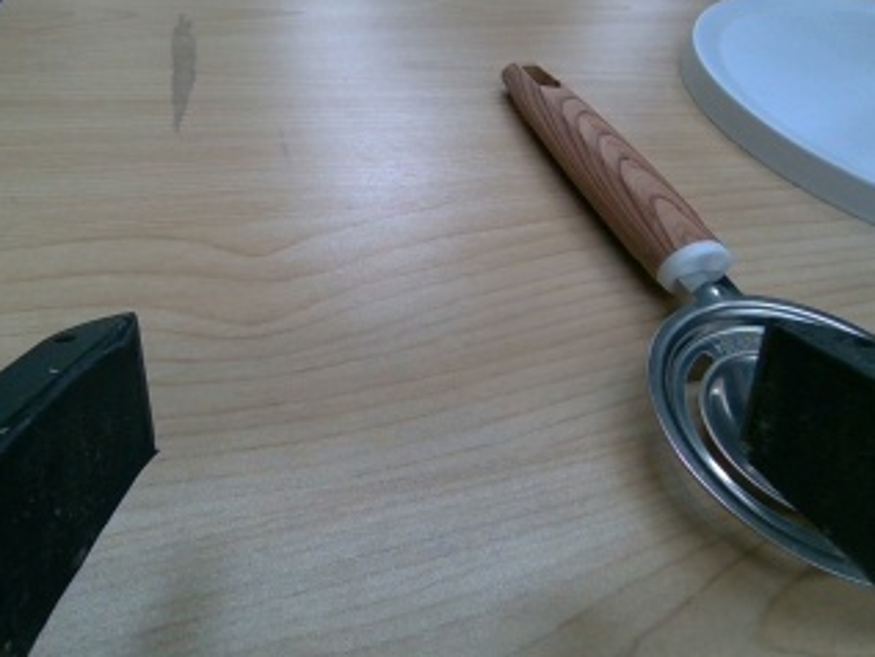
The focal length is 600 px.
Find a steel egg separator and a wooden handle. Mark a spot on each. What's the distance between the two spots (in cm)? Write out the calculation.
Steel egg separator: pixel (708, 343), depth ≈ 14.4 cm
Wooden handle: pixel (650, 216), depth ≈ 16.2 cm
Gap across the image ≈ 3.5 cm
Depth gap = 16.2 - 14.4 = 1.8 cm
Straight-line distance = sqrt(gap across the image^2 + depth gap^2) = sqrt(3.5^2 + 1.8^2) = 3.9 cm
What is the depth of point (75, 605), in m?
0.104
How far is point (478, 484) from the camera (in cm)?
12.6
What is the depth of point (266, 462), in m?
0.126
